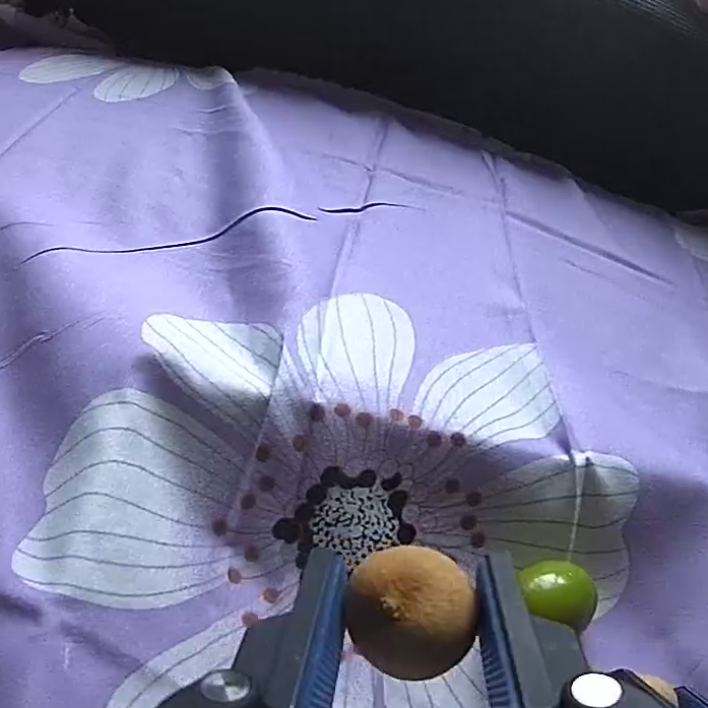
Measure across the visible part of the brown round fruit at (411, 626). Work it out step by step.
True size: about 2.5 cm
Edges: (411, 544), (411, 681)
Size in the image = 681 - 544 = 137 px
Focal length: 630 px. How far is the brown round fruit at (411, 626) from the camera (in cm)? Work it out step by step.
Distance from the camera = focal length * true size / size in the image = 630 * 2.5 / 137 = 11.5 cm
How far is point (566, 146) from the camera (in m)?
0.506
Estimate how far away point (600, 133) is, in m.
0.499
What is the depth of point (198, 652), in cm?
18.8
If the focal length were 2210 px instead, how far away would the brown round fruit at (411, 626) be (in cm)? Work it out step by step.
Distance from the camera = focal length * true size / size in the image = 2210 * 2.5 / 137 = 40.3 cm
